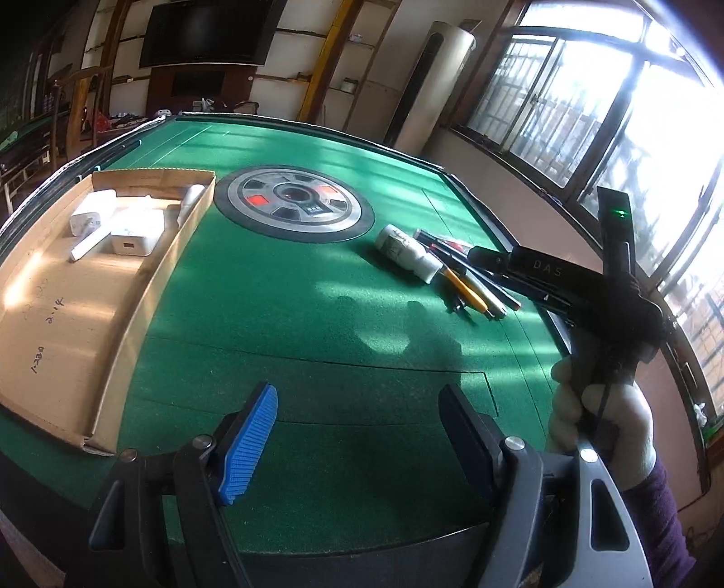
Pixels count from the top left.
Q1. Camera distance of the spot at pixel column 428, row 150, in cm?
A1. 199.8cm or so.

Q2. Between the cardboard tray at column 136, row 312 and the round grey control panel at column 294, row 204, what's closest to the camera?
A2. The nearer one is the cardboard tray.

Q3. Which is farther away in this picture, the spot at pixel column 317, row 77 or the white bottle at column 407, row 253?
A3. The spot at pixel column 317, row 77, I'd say.

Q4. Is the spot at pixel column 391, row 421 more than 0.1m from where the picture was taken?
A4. yes

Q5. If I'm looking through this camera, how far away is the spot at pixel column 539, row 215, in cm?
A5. Depth: 107.1cm.

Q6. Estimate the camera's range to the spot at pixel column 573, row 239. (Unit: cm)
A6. I'd estimate 89.6cm.

